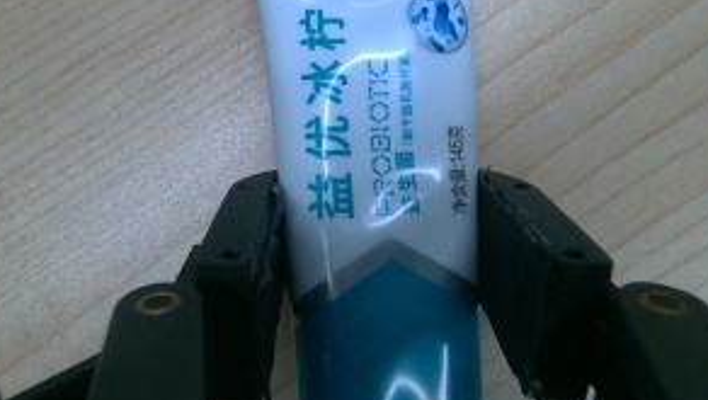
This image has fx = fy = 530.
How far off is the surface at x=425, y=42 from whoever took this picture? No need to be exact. 0.10 meters
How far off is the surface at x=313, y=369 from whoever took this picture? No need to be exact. 0.09 meters
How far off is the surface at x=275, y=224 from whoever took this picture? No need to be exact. 0.08 meters
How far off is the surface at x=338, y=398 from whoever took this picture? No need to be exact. 0.09 meters
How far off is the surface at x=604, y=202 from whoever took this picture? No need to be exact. 0.11 meters
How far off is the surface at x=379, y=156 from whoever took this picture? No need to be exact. 0.09 meters
